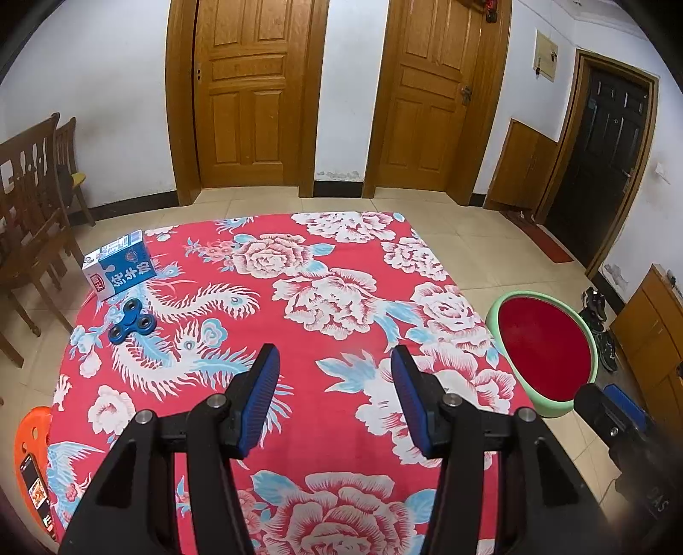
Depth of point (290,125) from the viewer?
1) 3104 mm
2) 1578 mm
2
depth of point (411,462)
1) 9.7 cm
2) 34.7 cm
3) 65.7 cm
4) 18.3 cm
4
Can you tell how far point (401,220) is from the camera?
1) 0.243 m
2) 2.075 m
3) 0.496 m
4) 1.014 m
3
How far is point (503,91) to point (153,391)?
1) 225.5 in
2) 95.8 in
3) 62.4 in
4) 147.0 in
2
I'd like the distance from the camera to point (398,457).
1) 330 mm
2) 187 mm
2
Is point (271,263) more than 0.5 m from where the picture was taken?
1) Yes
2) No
2
